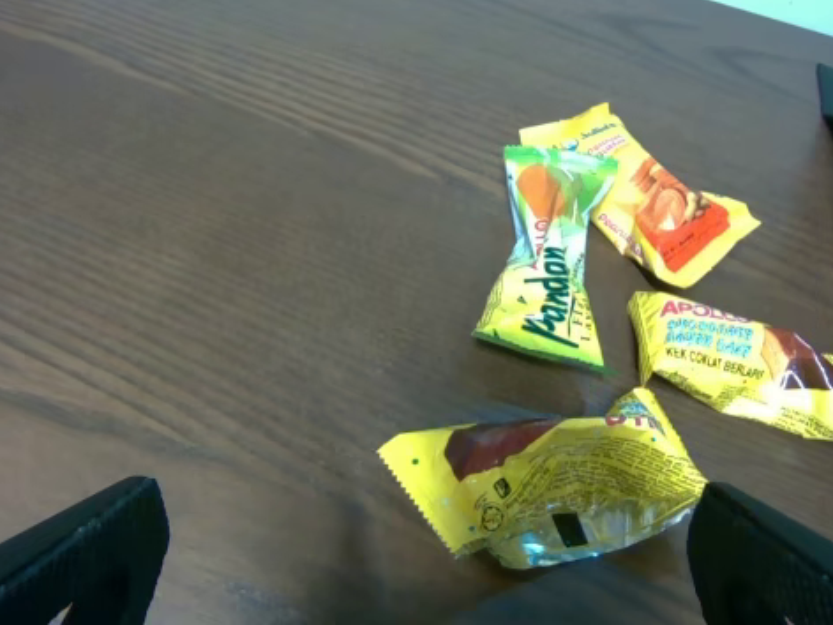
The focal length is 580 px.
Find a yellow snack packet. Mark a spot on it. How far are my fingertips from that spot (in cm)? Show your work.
Where the fingertips would meet: pixel (418, 510), depth ≈ 9.5 cm
Yellow snack packet: pixel (547, 491), depth ≈ 18.1 cm
Ahead = object depth - fingertip depth = 18.1 - 9.5 = 8.6 cm
Right of the fingertips ≈ 4.0 cm
Down from the fingertips ≈ 2.5 cm
Distance = √(ahead² + right² + down²) = √(8.6² + 4.0² + 2.5²) = 9.8 cm
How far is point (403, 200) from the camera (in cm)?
30.0
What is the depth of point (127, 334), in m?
0.232
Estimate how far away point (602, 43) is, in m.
0.431
